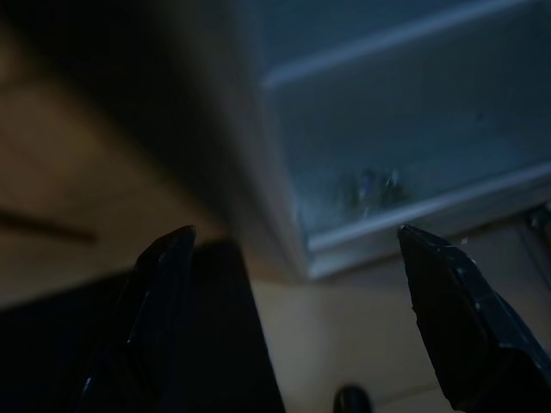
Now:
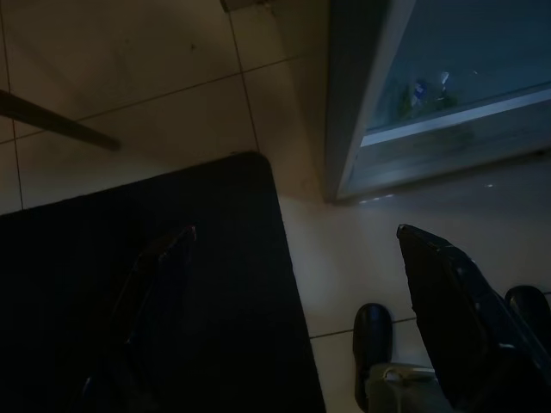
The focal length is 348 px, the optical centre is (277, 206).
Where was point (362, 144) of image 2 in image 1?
[313, 245]
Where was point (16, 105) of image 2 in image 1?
out of view
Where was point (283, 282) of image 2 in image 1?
[260, 369]
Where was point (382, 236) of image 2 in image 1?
[352, 314]
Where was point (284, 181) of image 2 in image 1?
[255, 266]
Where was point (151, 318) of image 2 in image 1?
on the gripper
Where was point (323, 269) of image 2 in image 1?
[298, 353]
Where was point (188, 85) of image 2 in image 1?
[162, 179]
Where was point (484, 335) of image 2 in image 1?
on the gripper
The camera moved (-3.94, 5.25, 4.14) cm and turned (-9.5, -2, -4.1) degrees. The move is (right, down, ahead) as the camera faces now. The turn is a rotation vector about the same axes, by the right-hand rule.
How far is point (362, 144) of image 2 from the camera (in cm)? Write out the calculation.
Match in image 1: (313, 245)
Lens distortion: small
Corrected for the turn = (313, 245) rotated by (9.5, 2, 4.1) degrees = (324, 190)
Parallax in y = 190 - 144 = 46 px
Pixels from centre = 190 - 206 = -16 px
Depth = (focal length · move down - pixels from centre · move ahead) / parallax = (348 · 5.25 - (-16) · 4.14) / 46 = (1827 - (-66.24)) / 46 = 1893.24 / 46 = 41.2 cm
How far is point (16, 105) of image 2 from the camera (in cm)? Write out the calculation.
Match in image 1: out of view, so can't triangulate
Estimated depth ≈ 56.7 cm
